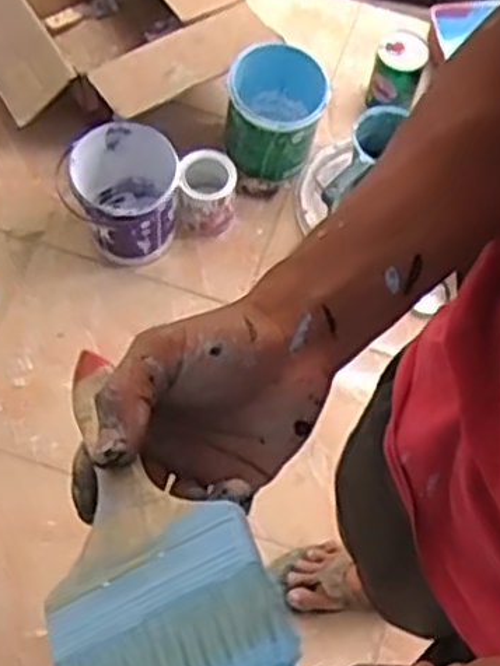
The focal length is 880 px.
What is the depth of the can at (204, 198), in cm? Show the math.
Edges: (207, 149), (207, 237)
Real size ≈ 15.7 cm
Size in pixels = 237 - 149 = 88 px
Distance from the camera = focal length · real size / size in pixels = 880 · 15.7 / 88 = 157.0 cm
